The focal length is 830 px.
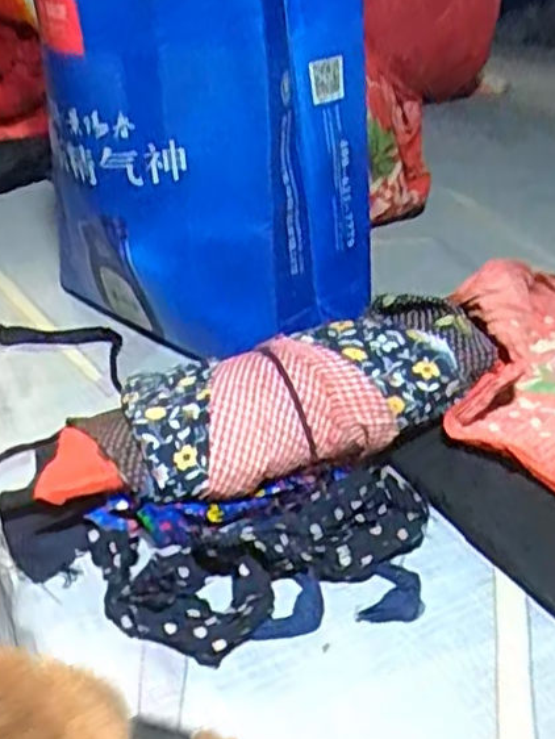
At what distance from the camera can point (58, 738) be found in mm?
231

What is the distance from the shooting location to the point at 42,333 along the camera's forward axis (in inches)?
29.73

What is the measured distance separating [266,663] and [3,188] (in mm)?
744

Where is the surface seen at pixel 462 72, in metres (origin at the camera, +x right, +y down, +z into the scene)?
(0.300, -0.483, 1.388)

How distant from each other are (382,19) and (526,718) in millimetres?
1037

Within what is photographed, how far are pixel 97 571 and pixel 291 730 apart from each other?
161 millimetres

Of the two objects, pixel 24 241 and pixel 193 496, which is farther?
pixel 24 241

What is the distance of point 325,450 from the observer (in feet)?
1.839

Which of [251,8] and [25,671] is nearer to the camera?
[25,671]

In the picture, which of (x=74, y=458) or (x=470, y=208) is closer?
(x=74, y=458)

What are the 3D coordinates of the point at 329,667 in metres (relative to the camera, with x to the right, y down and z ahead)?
(0.030, 0.173, 0.474)

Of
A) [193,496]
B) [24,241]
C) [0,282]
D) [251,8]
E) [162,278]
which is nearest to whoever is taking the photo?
[193,496]

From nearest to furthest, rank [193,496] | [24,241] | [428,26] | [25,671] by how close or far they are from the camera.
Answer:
1. [25,671]
2. [193,496]
3. [24,241]
4. [428,26]

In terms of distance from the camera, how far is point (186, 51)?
0.610 meters

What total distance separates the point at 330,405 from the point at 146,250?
242mm

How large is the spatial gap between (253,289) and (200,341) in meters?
0.081

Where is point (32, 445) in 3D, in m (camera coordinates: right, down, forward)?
(-0.184, 0.057, 0.612)

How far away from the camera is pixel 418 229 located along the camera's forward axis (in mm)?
993

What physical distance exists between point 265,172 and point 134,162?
9.8 cm

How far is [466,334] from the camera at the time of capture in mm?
602

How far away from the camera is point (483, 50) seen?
1381 mm

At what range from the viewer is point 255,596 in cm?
48.5

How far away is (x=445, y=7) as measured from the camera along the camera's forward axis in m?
1.289
